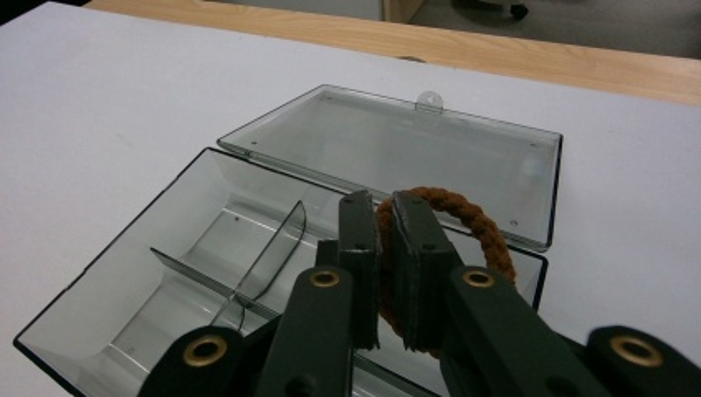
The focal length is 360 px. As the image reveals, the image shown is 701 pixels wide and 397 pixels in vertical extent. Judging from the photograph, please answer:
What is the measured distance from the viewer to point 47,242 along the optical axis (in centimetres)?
23.6

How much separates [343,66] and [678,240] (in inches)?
10.44

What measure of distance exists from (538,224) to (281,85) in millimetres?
239

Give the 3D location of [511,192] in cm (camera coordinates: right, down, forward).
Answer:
(9.6, -0.3, 21.2)

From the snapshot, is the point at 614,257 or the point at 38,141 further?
the point at 38,141

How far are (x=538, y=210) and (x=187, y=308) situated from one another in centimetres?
19.2

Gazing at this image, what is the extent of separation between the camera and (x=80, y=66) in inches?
15.40

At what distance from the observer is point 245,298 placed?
0.559 feet

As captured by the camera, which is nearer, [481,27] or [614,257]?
[614,257]

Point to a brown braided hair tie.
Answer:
(467,220)

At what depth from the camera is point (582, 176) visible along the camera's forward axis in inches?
8.55

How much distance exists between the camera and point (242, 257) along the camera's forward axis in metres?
0.209

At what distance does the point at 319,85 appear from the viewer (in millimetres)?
308

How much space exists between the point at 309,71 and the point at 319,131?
0.282 feet

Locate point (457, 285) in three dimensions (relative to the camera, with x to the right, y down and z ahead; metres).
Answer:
(0.020, 0.016, 0.067)

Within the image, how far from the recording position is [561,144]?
223 mm

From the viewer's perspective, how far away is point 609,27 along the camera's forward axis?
56.27 inches

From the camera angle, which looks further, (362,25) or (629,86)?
(362,25)
